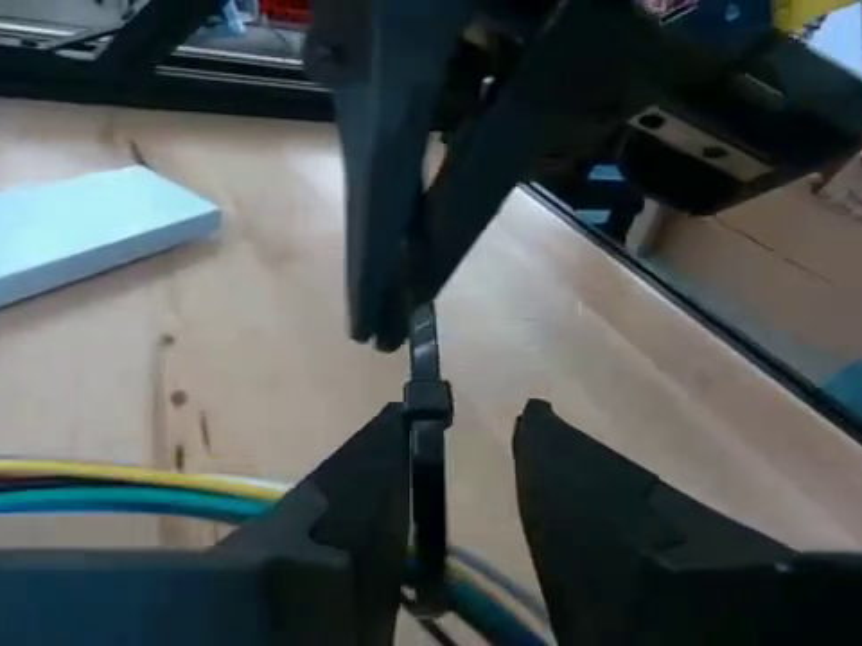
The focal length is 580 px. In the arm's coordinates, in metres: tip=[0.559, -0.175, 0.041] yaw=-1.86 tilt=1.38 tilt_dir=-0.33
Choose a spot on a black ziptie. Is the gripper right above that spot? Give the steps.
Black ziptie: at (424, 471)
Spot straight below the gripper: (411, 574)
Gap right in the image ≈ -0.008 m (as if seen from straight overhead; perspective puts the point's pixel right of the landing spot)
Gap up in the image ≈ -0.017 m (as if seen from straight overhead; perspective puts the point's pixel above the landing spot)
Image right, in the arm's axes = (cos(yaw), sin(yaw)) = (cos(-1.86), sin(-1.86)) = (-0.285, -0.958)
Image up, in the arm's axes = (-sin(yaw), cos(yaw)) = (0.958, -0.285)
Move = gap right × image right + gap up × image up = -0.008 × (-0.285, -0.958) + (-0.017) × (0.958, -0.285) = (-0.014, 0.013) m
New position = tip + move = (0.559, -0.175) + (-0.014, 0.013) = (0.545, -0.162) m
Distance to move = √((-0.014)² + 0.013²) = 0.019 m
Lined up (within 0.02 m)? 0.019 < 0.02, so yes
